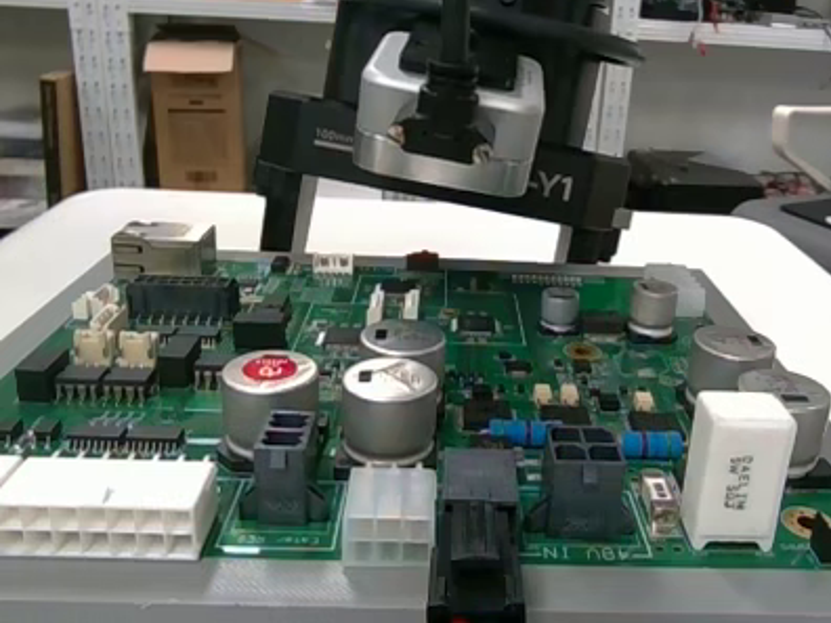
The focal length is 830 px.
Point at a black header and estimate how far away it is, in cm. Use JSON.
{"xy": [477, 485], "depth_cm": 13.3}
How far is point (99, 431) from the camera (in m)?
0.163
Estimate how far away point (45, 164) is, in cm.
242.8
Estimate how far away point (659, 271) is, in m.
0.265
